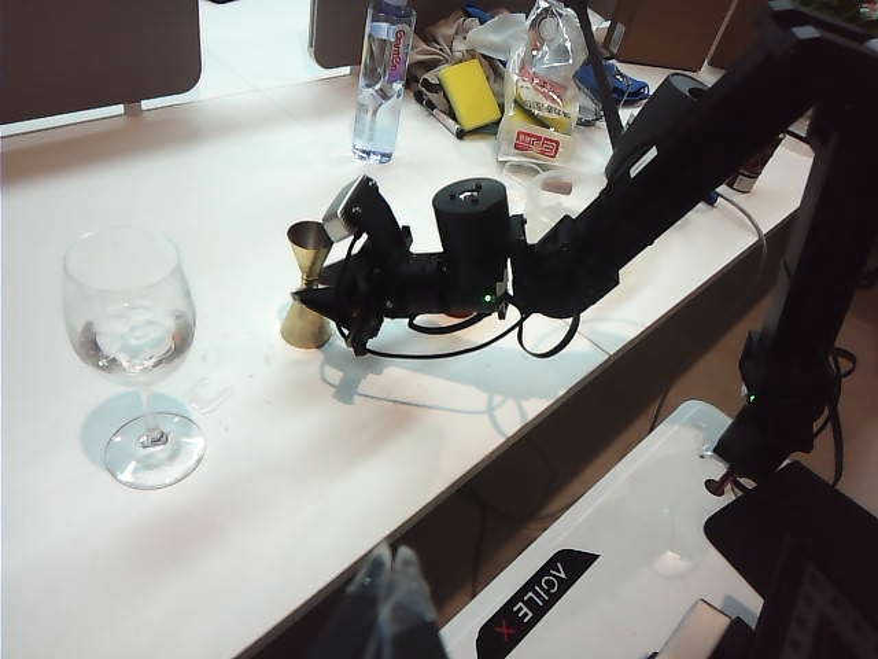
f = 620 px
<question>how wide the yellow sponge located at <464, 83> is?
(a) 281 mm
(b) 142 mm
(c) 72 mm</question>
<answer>c</answer>
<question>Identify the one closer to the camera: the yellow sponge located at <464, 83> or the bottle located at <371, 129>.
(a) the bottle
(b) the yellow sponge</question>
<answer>a</answer>
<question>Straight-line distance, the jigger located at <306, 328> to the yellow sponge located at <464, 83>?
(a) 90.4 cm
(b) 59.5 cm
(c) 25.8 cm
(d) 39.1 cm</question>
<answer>b</answer>
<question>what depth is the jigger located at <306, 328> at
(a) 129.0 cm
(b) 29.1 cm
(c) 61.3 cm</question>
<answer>c</answer>
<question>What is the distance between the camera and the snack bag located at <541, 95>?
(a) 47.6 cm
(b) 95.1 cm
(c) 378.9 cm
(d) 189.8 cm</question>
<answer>b</answer>
